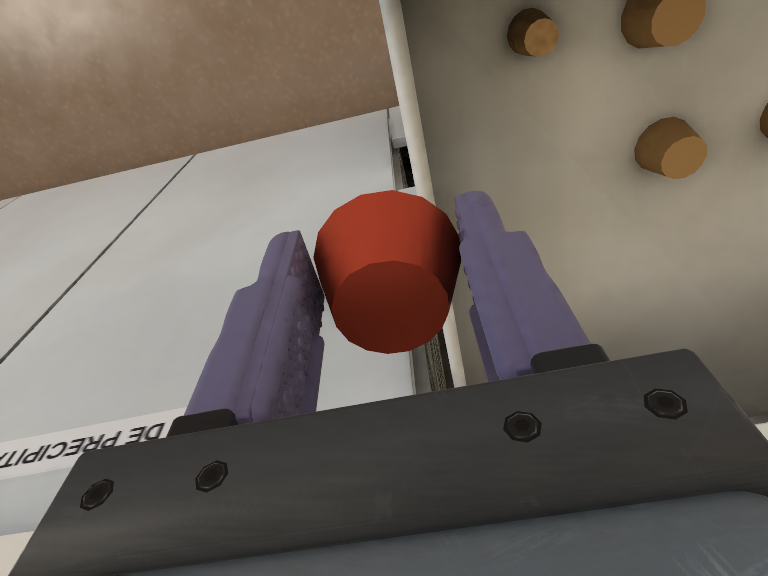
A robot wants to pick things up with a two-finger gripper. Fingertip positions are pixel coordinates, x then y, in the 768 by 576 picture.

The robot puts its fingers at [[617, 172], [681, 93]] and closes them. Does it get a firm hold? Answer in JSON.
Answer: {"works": false, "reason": "slips"}

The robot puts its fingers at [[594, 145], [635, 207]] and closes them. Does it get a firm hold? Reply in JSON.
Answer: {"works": false, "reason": "misses"}

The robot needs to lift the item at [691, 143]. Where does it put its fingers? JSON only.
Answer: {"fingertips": [[633, 182], [699, 105]]}

